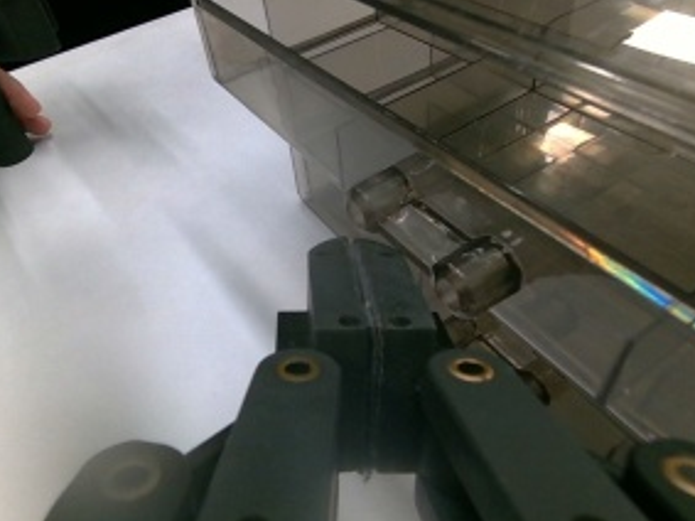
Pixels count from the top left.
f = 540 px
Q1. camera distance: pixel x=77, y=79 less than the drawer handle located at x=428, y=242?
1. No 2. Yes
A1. 1

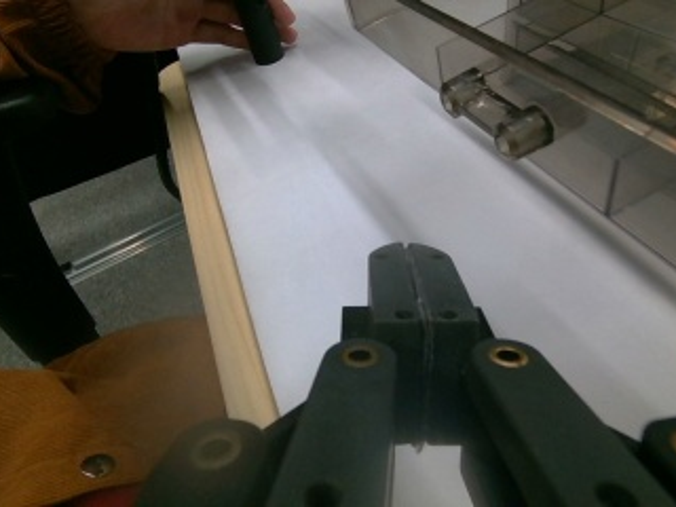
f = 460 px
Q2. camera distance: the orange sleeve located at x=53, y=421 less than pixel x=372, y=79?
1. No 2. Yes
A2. 2

